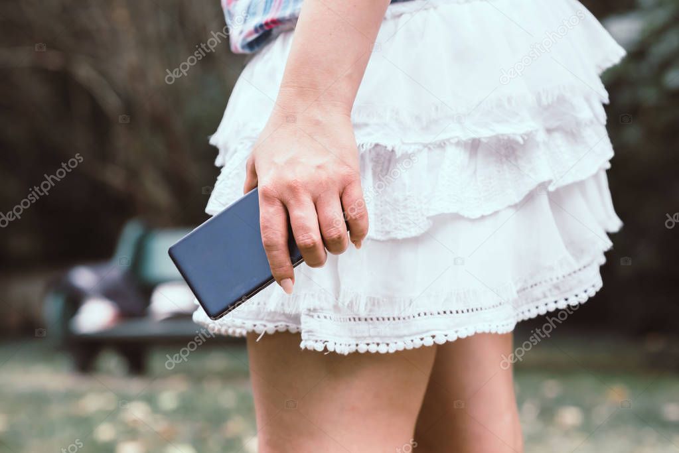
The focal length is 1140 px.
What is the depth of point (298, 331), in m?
1.128
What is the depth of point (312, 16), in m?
1.051
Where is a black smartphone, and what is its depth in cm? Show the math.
Position in the image: (227, 258)
Edge pixels: (198, 301), (257, 190)
Size in pixels = sqrt((257 - 198)^2 + (301 - 190)^2) = 126 px
Physical size: about 11.8 cm
Depth = focal length * physical size / size in pixels = 1140 * 11.8 / 126 = 106.8 cm
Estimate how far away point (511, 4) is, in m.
1.230
